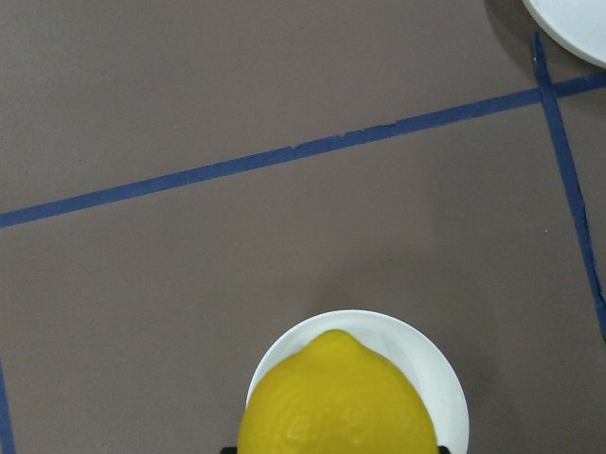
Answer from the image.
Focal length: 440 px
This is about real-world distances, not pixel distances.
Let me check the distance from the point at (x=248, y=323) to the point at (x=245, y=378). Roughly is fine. I get 4 centimetres.
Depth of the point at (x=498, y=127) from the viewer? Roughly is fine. That's 28 centimetres.
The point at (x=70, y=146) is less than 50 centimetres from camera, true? Yes.
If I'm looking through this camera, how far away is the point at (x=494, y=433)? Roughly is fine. About 27 centimetres.
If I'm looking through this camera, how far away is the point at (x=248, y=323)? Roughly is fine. The point at (x=248, y=323) sits about 29 centimetres away.
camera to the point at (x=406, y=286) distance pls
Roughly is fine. I'd say 28 centimetres.
